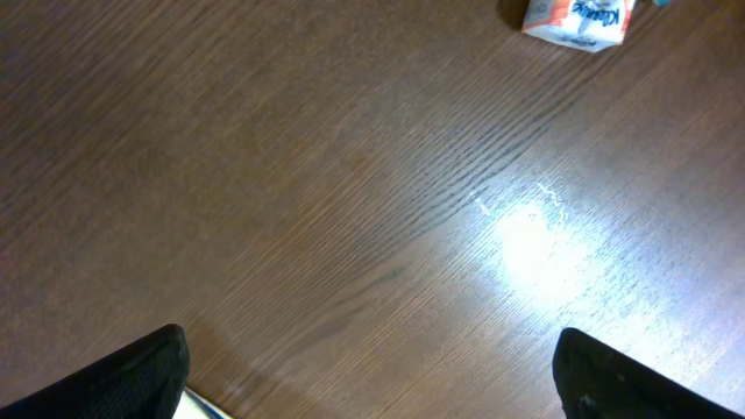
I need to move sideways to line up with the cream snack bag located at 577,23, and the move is 11.3 cm to the right.
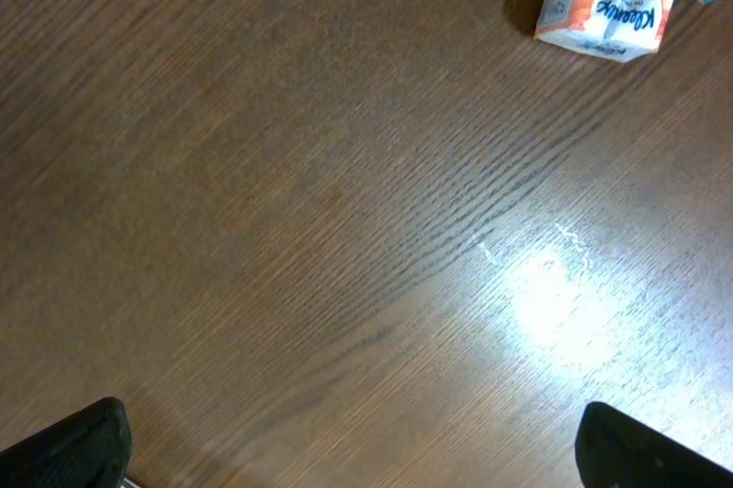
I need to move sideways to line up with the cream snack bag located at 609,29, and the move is 11.4 cm to the right.
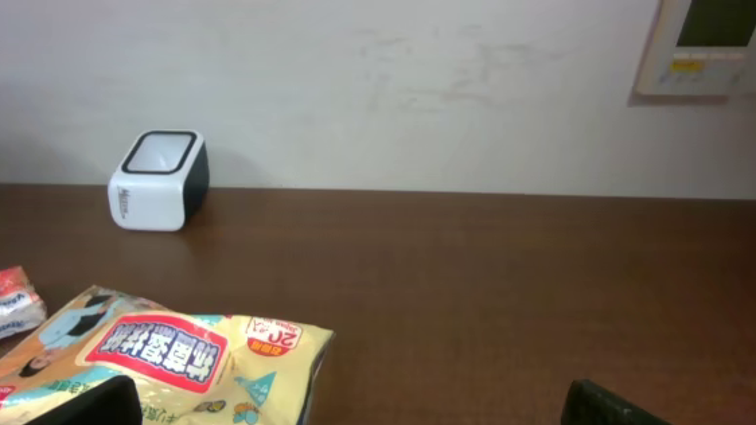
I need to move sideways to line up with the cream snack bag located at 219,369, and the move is 8.6 cm to the left.
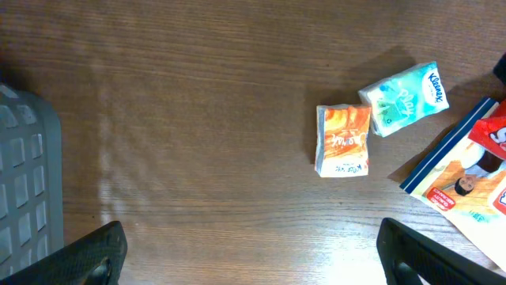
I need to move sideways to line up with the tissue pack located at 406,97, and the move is 15.5 cm to the right.
